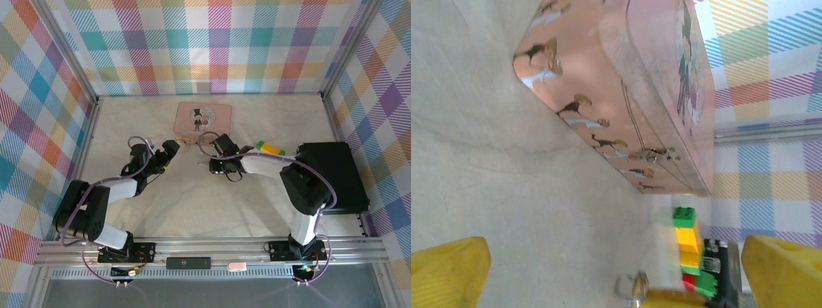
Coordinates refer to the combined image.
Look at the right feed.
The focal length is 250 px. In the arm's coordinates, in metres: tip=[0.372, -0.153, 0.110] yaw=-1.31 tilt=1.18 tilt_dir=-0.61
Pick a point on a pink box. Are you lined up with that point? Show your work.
Pink box: pixel (623, 96)
Where the gripper would land if lowered straight down: (467, 235)
Offset right in the image ≈ 0.053 m
Offset up in the image ≈ 0.084 m
Image right, in the arm's axes = (cos(yaw), sin(yaw)) = (cos(-1.31), sin(-1.31)) = (0.258, -0.966)
Image up, in the arm's axes = (-sin(yaw), cos(yaw)) = (0.966, 0.258)
Move = offset right · image right + offset up · image up = 0.053 · (0.258, -0.966) + 0.084 · (0.966, 0.258) = (0.095, -0.030) m
Goal = tip + move = (0.372, -0.153) + (0.095, -0.030) = (0.467, -0.183) m
Distance to move = √(0.095² + (-0.030)²) = 0.100 m
Lined up (within 0.02 m)? 0.100 ≥ 0.02, so no
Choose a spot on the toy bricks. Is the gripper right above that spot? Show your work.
Toy bricks: pixel (690, 246)
Where the gripper would land if lowered straight down: (467, 235)
Offset right in the image ≈ 0.392 m
Offset up in the image ≈ -0.063 m
Image right, in the arm's axes = (cos(yaw), sin(yaw)) = (cos(-1.31), sin(-1.31)) = (0.258, -0.966)
Image up, in the arm's axes = (-sin(yaw), cos(yaw)) = (0.966, 0.258)
Move = offset right · image right + offset up · image up = 0.392 · (0.258, -0.966) + (-0.063) · (0.966, 0.258) = (0.040, -0.395) m
Goal = tip + move = (0.372, -0.153) + (0.040, -0.395) = (0.412, -0.548) m
Distance to move = √(0.040² + (-0.395)²) = 0.397 m
Lined up (within 0.02 m)? 0.397 ≥ 0.02, so no
